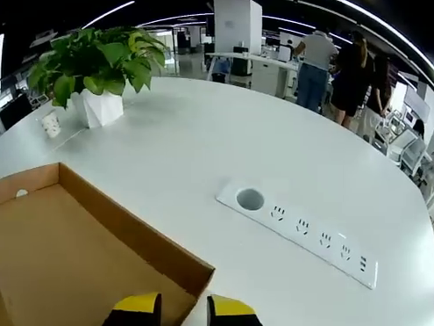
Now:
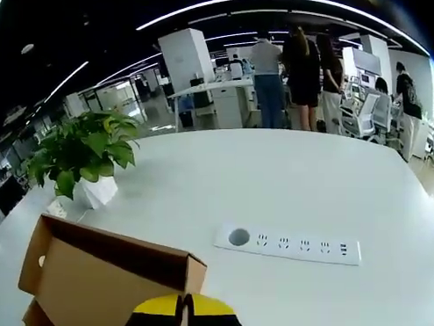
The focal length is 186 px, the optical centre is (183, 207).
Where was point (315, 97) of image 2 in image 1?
[355, 108]
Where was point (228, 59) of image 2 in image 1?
[279, 41]
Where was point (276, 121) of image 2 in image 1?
hidden
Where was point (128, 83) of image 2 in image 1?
[170, 32]
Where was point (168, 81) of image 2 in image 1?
[212, 41]
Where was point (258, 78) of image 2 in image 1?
[305, 67]
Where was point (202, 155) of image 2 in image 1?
[229, 106]
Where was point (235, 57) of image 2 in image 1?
[288, 42]
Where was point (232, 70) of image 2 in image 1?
[280, 52]
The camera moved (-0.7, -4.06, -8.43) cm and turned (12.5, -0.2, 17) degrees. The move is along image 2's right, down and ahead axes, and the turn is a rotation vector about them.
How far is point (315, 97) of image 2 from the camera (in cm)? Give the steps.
Same point in image 1: (355, 108)
Lens distortion: too large to triangulate
Depth ~ 146.5 cm
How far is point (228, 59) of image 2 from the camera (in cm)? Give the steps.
Same point in image 1: (279, 41)
Lens distortion: too large to triangulate
Depth ~ 428.8 cm
